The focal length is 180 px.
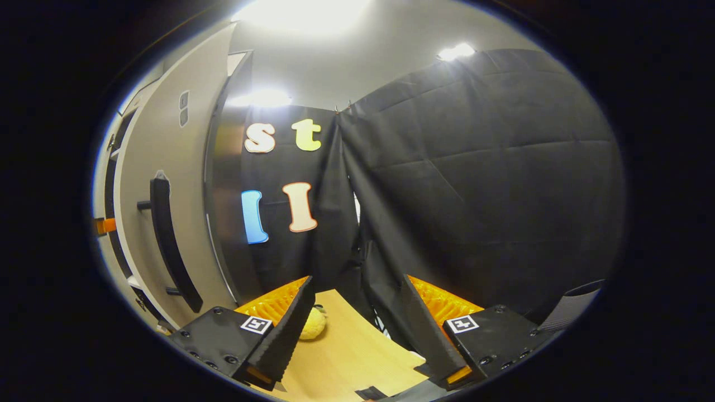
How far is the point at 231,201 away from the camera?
0.40m

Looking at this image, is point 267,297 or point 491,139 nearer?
point 267,297

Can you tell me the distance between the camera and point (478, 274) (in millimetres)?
496

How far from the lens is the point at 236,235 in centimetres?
40.0

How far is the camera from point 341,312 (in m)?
0.64

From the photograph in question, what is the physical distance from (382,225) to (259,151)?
2.633 ft

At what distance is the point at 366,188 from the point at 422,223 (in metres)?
0.39

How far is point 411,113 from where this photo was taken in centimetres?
68.2

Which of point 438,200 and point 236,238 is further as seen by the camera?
point 438,200

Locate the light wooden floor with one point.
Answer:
[346, 357]

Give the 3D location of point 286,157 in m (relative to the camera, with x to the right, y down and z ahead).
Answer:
(-0.410, -0.308, 0.927)

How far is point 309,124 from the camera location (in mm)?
1042

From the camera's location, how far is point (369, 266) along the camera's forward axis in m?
0.98

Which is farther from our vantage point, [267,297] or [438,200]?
[438,200]

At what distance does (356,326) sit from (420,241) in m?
0.49

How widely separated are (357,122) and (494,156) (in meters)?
0.83

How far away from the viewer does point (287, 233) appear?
2.913 feet

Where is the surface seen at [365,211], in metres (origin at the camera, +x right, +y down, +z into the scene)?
(0.039, 0.044, 0.975)
